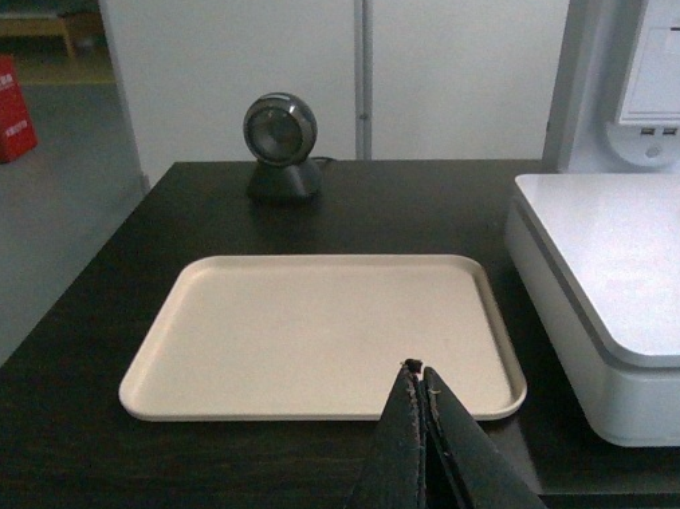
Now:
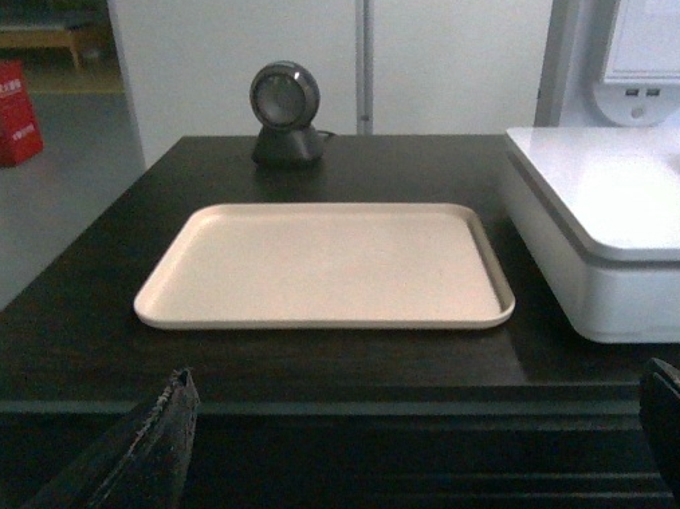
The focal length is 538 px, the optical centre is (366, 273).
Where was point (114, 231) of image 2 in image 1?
[101, 286]
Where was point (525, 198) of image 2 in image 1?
[536, 263]
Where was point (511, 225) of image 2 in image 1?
[519, 281]
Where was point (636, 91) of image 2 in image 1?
[652, 130]
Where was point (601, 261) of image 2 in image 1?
[622, 365]
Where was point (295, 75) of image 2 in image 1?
[290, 109]
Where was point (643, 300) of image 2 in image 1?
[667, 407]
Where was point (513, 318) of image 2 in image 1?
[523, 405]
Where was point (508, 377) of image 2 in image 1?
[521, 482]
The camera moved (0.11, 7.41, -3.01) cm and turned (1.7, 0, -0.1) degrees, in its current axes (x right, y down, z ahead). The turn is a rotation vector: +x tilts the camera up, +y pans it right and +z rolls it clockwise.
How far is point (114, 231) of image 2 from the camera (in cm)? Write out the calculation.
In image 1: (101, 286)
Lens distortion: small
Corrected for the turn = (101, 286) rotated by (-1.7, 0, 0.1) degrees = (101, 302)
Disparity in y = 302 - 231 = 71 px
Pixels from centre = 302 - 273 = 29 px
Depth = (focal length * move down - pixels from centre * move ahead) / disparity = (538 * 7.41 - 29 * (-3.01)) / 71 = (3986.58 - (-87.29)) / 71 = 4073.87 / 71 = 57.4 cm
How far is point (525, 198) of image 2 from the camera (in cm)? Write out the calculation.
In image 1: (536, 263)
Lens distortion: small
Corrected for the turn = (536, 263) rotated by (-1.7, 0, 0.1) degrees = (536, 279)
Disparity in y = 279 - 198 = 81 px
Pixels from centre = 279 - 273 = 6 px
Depth = (focal length * move down - pixels from centre * move ahead) / disparity = (538 * 7.41 - 6 * (-3.01)) / 81 = (3986.58 - (-18.06)) / 81 = 4004.64 / 81 = 49.4 cm
